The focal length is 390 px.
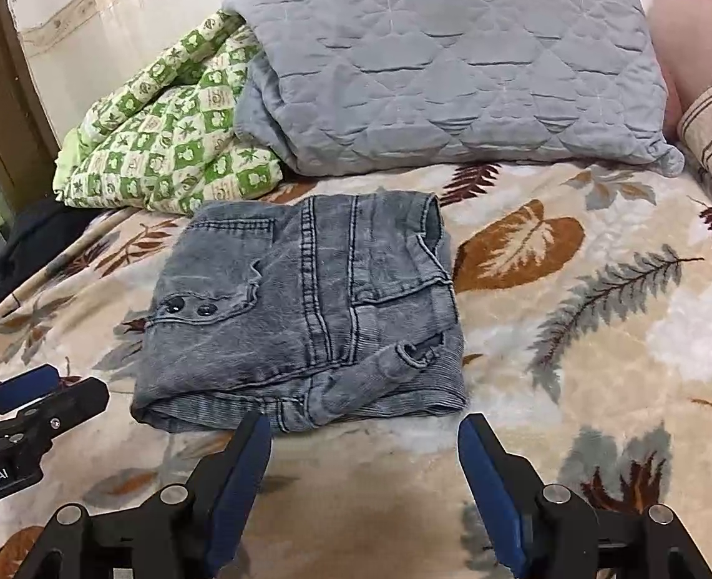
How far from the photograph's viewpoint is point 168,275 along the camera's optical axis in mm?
264

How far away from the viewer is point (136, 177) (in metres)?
0.49

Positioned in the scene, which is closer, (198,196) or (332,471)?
(332,471)

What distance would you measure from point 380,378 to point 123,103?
0.64m

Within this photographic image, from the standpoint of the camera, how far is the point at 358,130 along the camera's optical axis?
0.45m

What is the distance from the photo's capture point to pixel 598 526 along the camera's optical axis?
57mm

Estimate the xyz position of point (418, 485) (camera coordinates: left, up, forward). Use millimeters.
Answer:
(-34, -107, 190)

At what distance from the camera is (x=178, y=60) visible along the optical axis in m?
0.52

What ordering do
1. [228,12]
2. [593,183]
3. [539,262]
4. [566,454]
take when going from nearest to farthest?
[566,454] < [539,262] < [593,183] < [228,12]

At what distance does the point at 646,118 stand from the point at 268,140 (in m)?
0.52

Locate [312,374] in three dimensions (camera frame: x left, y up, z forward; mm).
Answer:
(26, -51, 227)

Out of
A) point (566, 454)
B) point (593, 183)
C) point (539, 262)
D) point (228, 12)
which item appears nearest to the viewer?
point (566, 454)

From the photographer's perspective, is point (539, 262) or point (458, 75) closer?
point (539, 262)

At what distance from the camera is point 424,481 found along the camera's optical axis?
0.627 feet

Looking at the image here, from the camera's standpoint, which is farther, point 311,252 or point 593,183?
point 593,183

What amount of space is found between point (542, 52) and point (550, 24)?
50mm

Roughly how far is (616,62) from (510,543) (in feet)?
1.89

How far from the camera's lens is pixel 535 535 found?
62 mm

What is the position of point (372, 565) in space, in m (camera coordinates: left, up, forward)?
(-0.008, -0.140, 0.160)

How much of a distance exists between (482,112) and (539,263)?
8.79 inches

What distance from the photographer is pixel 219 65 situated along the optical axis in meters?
0.48

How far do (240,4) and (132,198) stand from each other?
32.9cm

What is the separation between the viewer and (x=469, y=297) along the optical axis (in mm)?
299
